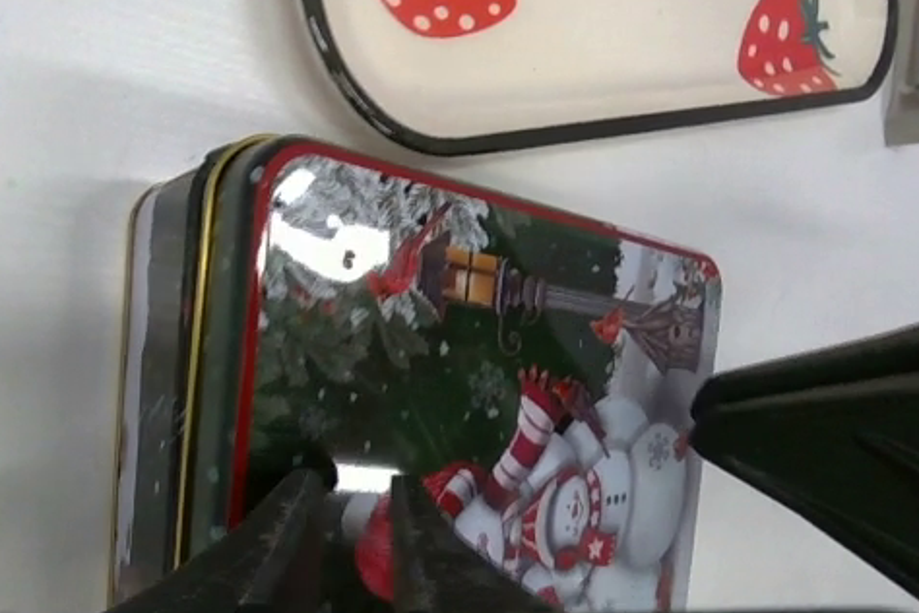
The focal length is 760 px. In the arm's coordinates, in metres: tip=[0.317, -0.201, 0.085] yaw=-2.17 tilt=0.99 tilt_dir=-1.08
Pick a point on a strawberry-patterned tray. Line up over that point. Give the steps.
Strawberry-patterned tray: at (470, 39)
Spot straight below the gripper: (341, 484)
Gap right in the image ≈ 0.088 m
Gap up in the image ≈ 0.129 m
Image right, in the arm's axes = (cos(yaw), sin(yaw)) = (cos(-2.17), sin(-2.17)) = (-0.564, -0.826)
Image up, in the arm's axes = (-sin(yaw), cos(yaw)) = (0.826, -0.564)
Move = gap right × image right + gap up × image up = 0.088 × (-0.564, -0.826) + 0.129 × (0.826, -0.564) = (0.057, -0.145) m
New position = tip + move = (0.317, -0.201) + (0.057, -0.145) = (0.374, -0.346) m
Length of the move = √(0.057² + (-0.145)²) = 0.156 m
Already lined up (within 0.02 m)? 0.156 ≥ 0.02, so no
